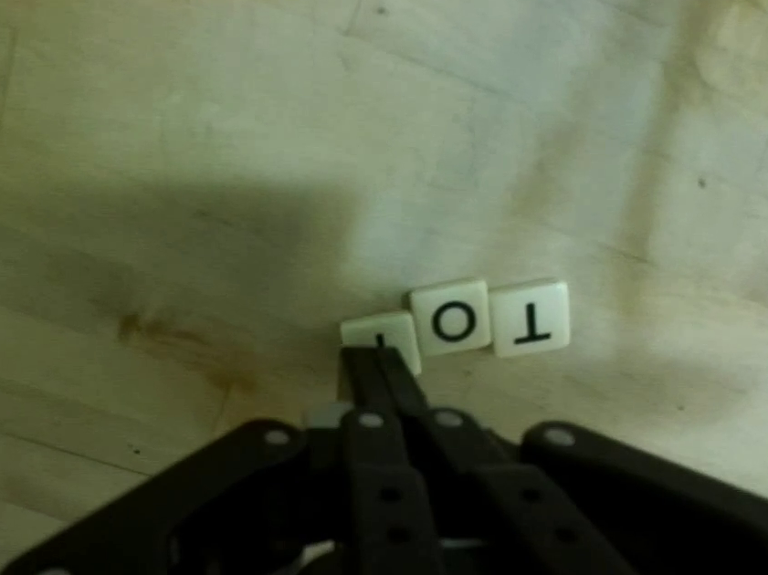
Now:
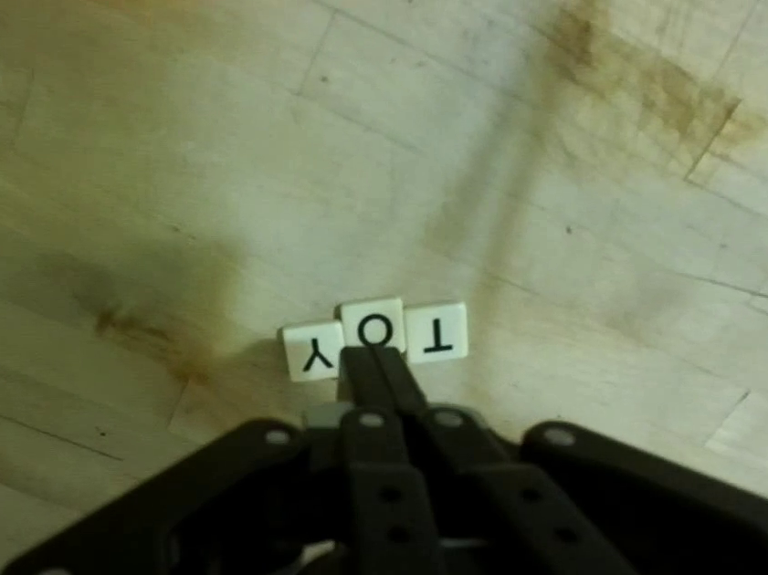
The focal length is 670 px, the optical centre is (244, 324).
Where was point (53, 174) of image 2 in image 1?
[51, 158]
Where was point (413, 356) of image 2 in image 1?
[500, 349]
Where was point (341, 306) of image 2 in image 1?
[410, 294]
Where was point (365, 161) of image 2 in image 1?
[437, 113]
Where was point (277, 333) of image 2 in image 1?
[333, 330]
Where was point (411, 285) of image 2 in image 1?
[498, 263]
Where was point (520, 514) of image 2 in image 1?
on the gripper
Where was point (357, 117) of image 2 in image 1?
[425, 57]
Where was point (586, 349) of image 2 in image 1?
[719, 327]
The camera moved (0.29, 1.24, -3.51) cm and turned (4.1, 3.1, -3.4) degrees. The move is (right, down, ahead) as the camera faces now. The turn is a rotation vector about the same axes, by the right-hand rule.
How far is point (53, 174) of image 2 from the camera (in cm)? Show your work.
Same point in image 1: (51, 158)
Lens distortion: small
Corrected for the turn = (51, 158) rotated by (-4.1, -3.1, 3.4) degrees = (23, 194)
Parallax in x = 23 - 53 = -30 px
Pixels from centre = 23 - 244 = -221 px
Depth = (focal length * move right - pixels from centre * move ahead) / parallax = (670 * 0.29 - (-221) * (-3.51)) / (-30) = (194.3 - 775.71) / (-30) = -581.41 / (-30) = 19.4 cm
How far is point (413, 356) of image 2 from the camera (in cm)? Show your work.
Same point in image 1: (500, 349)
Lens distortion: small
Corrected for the turn = (500, 349) rotated by (-4.1, -3.1, 3.4) degrees = (457, 410)
Parallax in y = 410 - 356 = 54 px
Pixels from centre = 410 - 324 = 86 px
Depth = (focal length * move down - pixels from centre * move ahead) / parallax = (670 * 1.24 - 86 * (-3.51)) / 54 = (830.8 - (-301.86)) / 54 = 1132.66 / 54 = 21.0 cm
